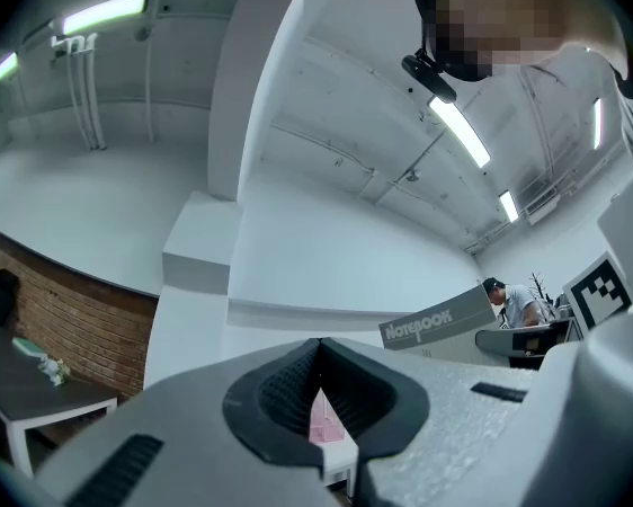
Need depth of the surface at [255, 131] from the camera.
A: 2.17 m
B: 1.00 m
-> B
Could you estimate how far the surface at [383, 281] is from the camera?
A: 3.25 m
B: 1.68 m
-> B
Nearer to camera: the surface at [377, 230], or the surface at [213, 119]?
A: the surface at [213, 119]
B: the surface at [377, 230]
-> A
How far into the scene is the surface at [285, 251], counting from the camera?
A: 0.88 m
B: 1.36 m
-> B
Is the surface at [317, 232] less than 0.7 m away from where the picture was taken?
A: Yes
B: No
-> B
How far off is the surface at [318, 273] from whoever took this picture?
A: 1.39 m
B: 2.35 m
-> A
